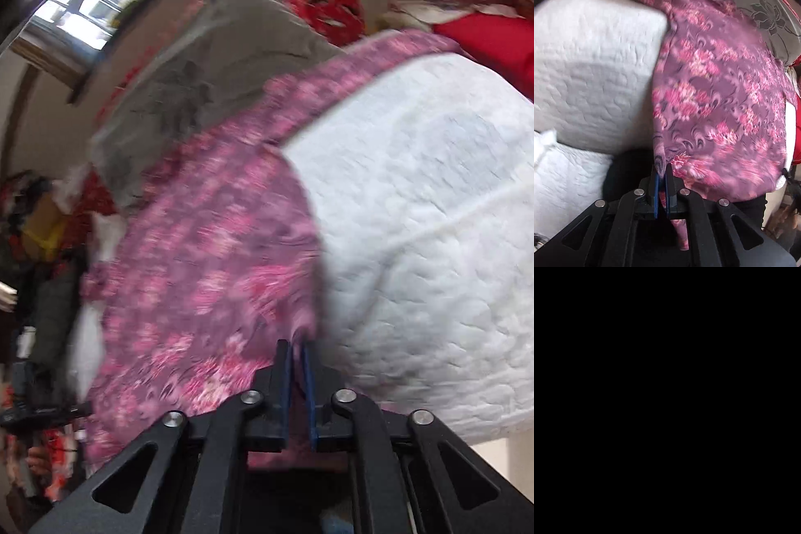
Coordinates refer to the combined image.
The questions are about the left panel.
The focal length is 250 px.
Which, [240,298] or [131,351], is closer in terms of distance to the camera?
[240,298]

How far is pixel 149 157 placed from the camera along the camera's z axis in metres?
0.490

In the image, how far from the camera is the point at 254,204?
247mm

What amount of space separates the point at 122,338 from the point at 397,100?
0.468 metres

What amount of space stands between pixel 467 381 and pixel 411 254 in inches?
3.40

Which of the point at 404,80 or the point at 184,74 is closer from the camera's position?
the point at 404,80

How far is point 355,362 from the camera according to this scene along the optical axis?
14.7cm

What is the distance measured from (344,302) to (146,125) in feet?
1.800

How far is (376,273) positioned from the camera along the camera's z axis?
14.6 centimetres

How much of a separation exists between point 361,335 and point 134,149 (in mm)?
595

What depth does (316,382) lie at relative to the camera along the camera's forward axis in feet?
0.263

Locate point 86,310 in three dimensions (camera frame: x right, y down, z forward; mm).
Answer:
(-558, 122, 626)

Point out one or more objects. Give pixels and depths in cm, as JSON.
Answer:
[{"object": "white bed", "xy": [474, 246], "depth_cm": 11.1}]

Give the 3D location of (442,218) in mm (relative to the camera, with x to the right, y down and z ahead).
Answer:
(108, -32, 128)

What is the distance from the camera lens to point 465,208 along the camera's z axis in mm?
119

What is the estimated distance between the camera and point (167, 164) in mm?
456

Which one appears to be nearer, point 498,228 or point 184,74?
point 498,228

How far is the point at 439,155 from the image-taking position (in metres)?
0.140
